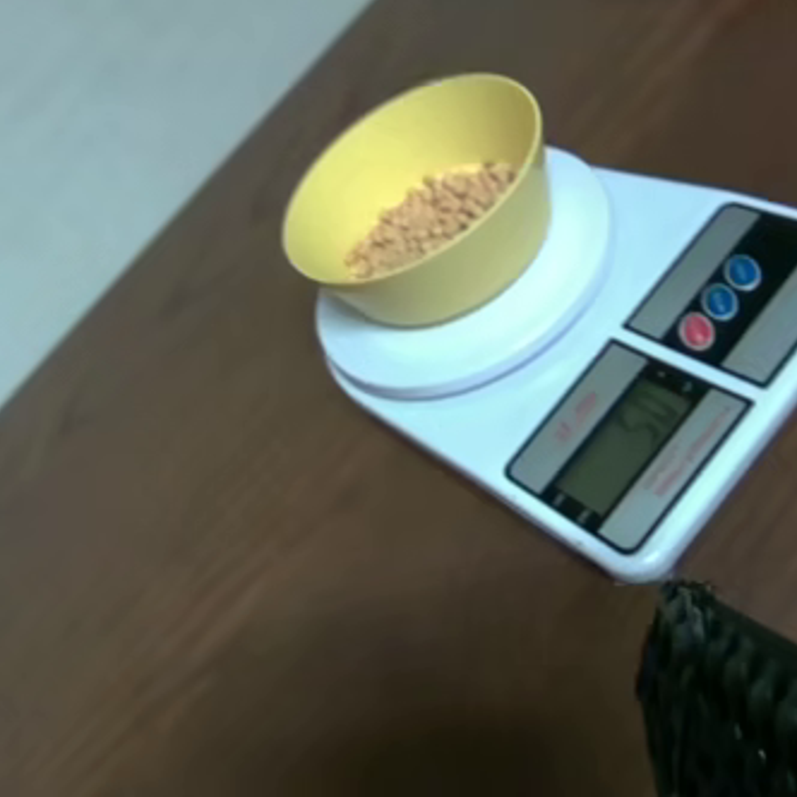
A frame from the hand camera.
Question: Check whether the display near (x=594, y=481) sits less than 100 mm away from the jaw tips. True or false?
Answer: False

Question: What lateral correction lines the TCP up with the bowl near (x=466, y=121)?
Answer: Around 79 mm to the right.

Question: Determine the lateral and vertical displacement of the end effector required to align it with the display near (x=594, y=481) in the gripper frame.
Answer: It's 104 mm to the right and 80 mm down in the gripper's frame.

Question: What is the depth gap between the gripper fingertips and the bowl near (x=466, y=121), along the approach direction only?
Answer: 295 mm.

